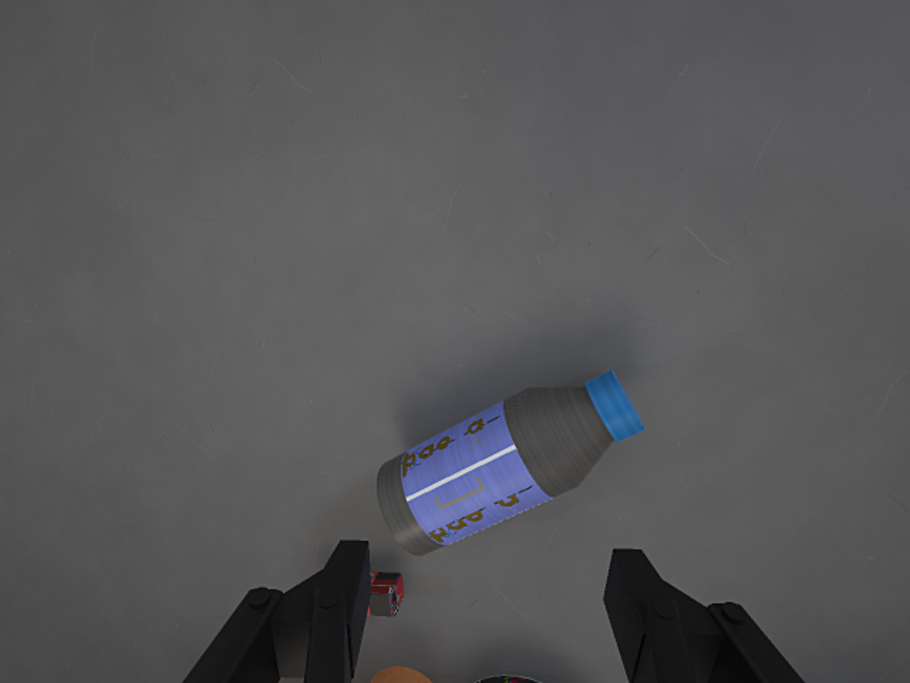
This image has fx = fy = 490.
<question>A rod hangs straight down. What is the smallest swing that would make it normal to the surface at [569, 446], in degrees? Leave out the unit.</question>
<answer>26</answer>
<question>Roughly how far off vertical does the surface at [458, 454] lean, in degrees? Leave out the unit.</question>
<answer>46</answer>
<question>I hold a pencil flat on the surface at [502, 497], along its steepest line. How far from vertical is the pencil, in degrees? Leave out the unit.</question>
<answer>73</answer>
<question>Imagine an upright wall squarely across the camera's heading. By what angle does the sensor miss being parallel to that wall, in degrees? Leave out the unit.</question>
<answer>73</answer>
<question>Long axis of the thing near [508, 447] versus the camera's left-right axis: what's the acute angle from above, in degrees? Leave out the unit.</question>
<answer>32</answer>
